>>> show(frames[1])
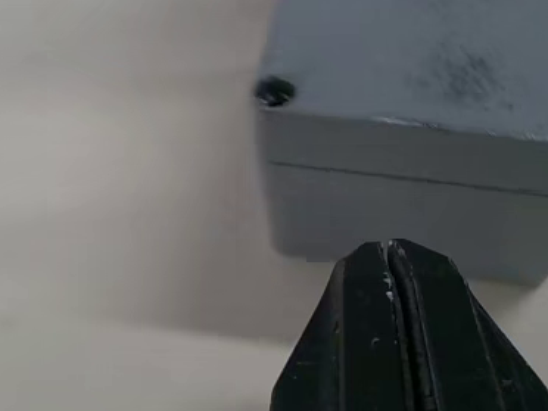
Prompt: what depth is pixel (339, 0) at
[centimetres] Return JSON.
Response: {"value_cm": 11.5}

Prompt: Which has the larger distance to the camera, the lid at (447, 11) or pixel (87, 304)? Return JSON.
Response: {"value": "pixel (87, 304)"}

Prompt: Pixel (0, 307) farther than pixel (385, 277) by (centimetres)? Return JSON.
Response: {"value_cm": 5.8}

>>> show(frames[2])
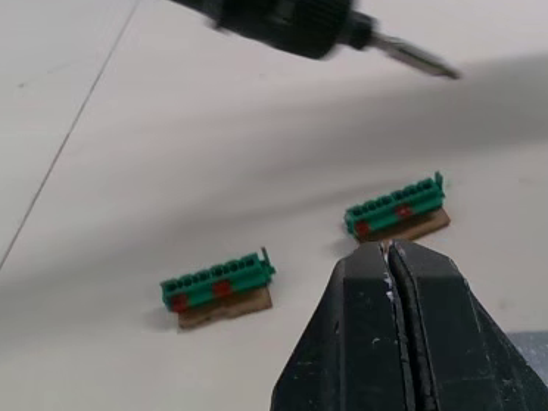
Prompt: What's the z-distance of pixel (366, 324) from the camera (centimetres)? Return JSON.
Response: {"value_cm": 6.8}

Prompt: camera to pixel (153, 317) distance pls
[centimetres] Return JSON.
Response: {"value_cm": 25.5}

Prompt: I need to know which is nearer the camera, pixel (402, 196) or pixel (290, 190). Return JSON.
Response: {"value": "pixel (402, 196)"}

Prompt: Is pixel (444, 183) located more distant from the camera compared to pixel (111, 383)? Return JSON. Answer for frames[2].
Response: {"value": true}

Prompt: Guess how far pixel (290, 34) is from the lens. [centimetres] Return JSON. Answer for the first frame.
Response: {"value_cm": 11.0}

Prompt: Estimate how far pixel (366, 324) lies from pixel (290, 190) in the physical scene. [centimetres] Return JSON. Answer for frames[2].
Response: {"value_cm": 22.5}

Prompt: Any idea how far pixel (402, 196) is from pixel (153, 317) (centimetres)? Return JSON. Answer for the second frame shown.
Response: {"value_cm": 12.2}

